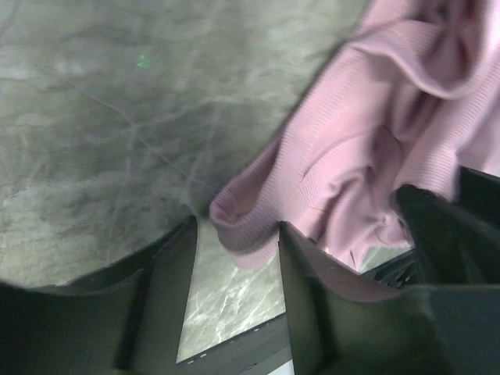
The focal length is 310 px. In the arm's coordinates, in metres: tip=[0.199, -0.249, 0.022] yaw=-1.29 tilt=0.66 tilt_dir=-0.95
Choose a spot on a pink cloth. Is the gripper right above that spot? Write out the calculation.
Pink cloth: pixel (403, 108)
Where the gripper would land: (236, 225)
Gap right in the picture ≈ 0.113 m
Gap up in the picture ≈ 0.034 m
Picture right, in the arm's axes = (cos(yaw), sin(yaw)) = (cos(-1.29), sin(-1.29)) = (0.277, -0.961)
Picture up, in the arm's axes = (-sin(yaw), cos(yaw)) = (0.961, 0.277)
Move = gap right * picture right + gap up * picture up = 0.113 * (0.277, -0.961) + 0.034 * (0.961, 0.277) = (0.064, -0.099) m
New position = tip + move = (0.199, -0.249) + (0.064, -0.099) = (0.263, -0.348) m
Distance to move = sqrt(0.064^2 + (-0.099)^2) = 0.118 m
Lined up (within 0.02 m)? 0.118 >= 0.02, so no
